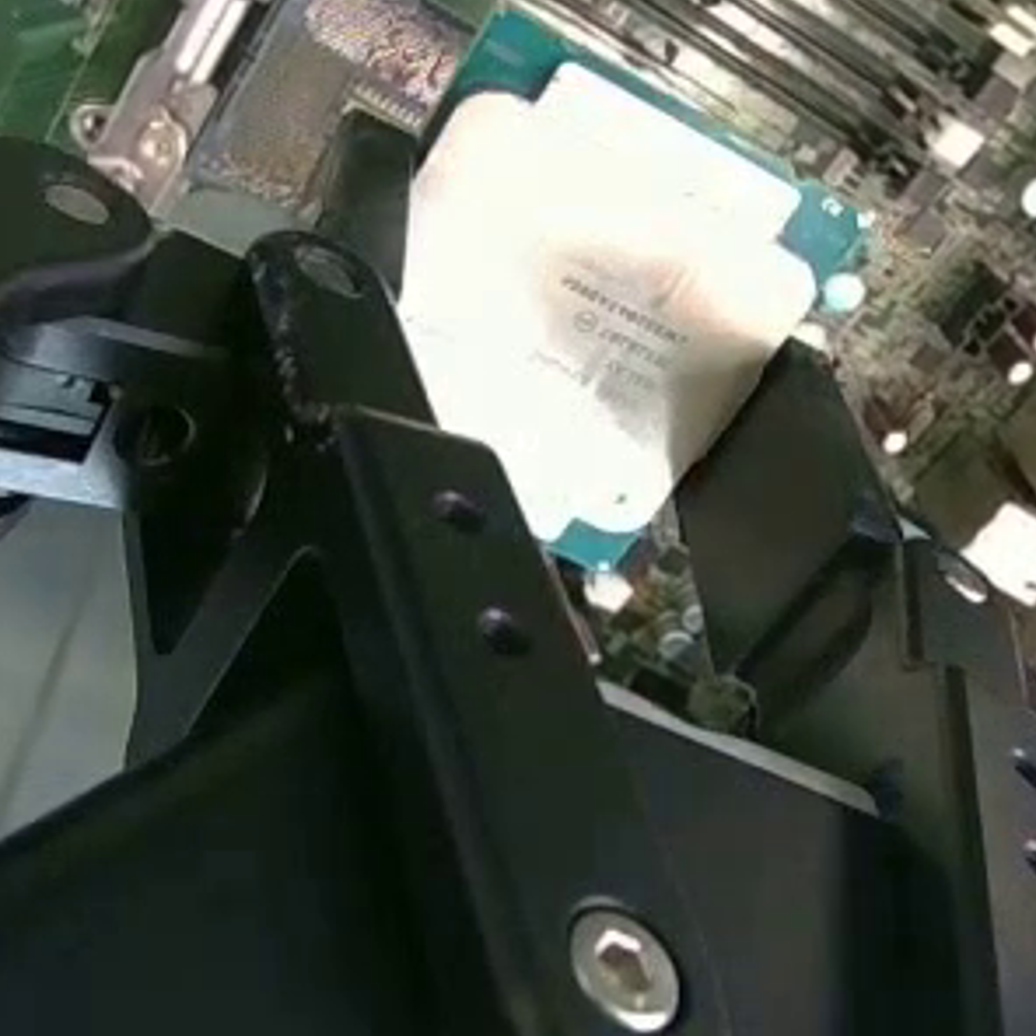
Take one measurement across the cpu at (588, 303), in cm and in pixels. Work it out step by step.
Actual size ≈ 4.3 cm
Edge pixels: (413, 175), (738, 412)
Size in pixels = √((738 − 413)² + (412 − 175)²) = 402 px
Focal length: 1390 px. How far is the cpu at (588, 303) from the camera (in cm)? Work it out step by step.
Depth = focal length × actual size / size in pixels = 1390 × 4.3 / 402 = 14.9 cm
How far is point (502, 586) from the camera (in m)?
0.082
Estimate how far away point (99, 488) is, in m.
0.105
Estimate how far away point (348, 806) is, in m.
0.073
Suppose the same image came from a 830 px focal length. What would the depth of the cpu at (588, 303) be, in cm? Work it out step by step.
Depth = focal length × actual size / size in pixels = 830 × 4.3 / 402 = 8.9 cm
